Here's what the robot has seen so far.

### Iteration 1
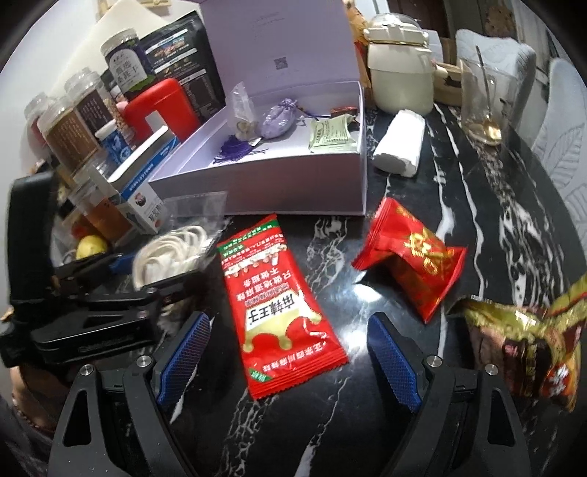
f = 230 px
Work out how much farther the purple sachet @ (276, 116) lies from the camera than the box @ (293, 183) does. about 10.7 cm
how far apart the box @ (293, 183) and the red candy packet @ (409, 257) about 10.1 cm
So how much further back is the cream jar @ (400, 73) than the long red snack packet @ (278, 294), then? about 5.4 cm
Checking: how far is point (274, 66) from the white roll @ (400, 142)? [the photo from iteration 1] about 22.7 cm
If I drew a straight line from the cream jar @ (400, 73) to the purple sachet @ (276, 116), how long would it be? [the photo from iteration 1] about 18.3 cm

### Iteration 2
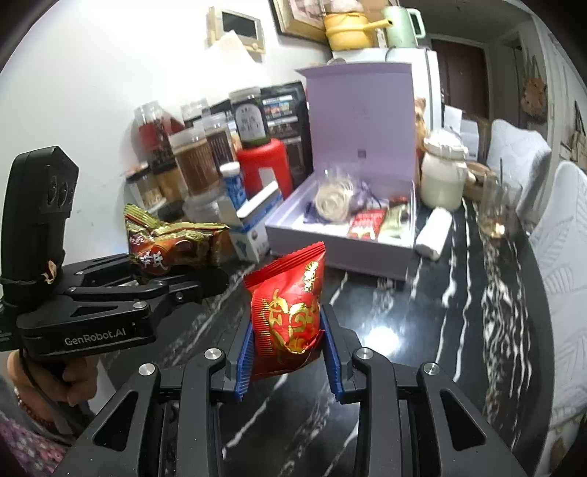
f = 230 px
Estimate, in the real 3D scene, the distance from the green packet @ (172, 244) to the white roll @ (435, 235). about 36.2 cm
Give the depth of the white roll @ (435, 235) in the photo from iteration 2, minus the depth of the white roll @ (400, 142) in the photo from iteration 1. 12.1 cm
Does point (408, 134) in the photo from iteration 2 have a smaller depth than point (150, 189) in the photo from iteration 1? no
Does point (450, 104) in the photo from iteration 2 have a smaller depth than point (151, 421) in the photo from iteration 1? no
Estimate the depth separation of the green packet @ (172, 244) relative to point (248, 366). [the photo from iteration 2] about 3.2 cm
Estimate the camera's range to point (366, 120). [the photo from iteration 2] about 37.5 cm
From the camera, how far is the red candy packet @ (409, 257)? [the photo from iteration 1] about 11.0 cm
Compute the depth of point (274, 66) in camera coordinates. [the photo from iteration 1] about 25.9 cm
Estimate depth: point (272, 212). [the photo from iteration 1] about 20.1 cm
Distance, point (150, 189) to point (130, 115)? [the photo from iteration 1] about 13.3 cm
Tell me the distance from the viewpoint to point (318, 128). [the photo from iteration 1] about 25.6 cm
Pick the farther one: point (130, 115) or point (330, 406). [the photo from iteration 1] point (130, 115)
